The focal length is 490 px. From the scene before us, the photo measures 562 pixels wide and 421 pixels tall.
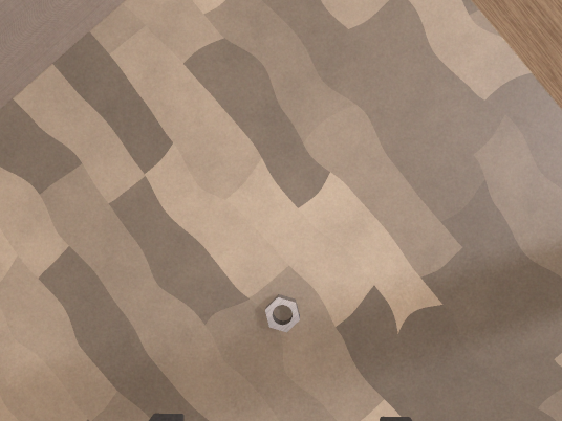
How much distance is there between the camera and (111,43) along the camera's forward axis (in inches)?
16.23

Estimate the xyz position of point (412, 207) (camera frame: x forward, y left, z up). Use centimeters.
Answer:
(40.2, -10.9, 0.2)

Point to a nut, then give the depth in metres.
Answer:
[282, 324], 0.398 metres

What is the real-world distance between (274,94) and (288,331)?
0.199m

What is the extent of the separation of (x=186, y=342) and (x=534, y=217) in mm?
308

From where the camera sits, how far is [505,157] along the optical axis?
39.7 cm

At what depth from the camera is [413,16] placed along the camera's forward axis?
399 millimetres

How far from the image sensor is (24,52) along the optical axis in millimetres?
754

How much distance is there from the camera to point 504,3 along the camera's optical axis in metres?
1.010

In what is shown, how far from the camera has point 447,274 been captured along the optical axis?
0.401 metres

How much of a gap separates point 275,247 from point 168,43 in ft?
0.633

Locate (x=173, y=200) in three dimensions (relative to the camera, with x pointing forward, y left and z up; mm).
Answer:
(412, 91, 8)

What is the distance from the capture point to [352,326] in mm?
406

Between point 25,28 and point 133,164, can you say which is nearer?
point 133,164

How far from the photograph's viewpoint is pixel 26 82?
2.690ft

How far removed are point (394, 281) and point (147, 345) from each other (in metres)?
0.216

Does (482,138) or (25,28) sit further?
(25,28)
